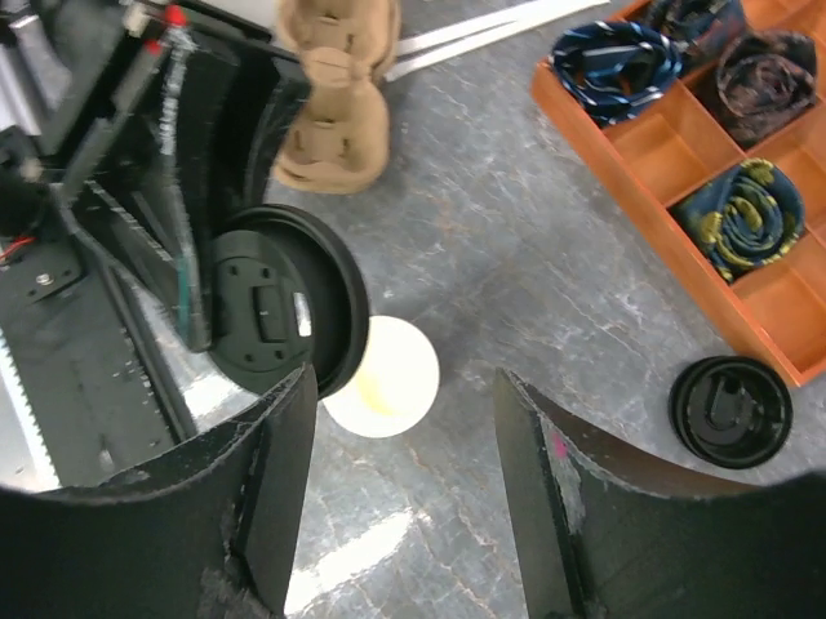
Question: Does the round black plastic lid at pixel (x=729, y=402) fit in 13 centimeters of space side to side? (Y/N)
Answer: Y

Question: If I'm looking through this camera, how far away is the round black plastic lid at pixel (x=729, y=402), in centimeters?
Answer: I'd estimate 41.2 centimeters.

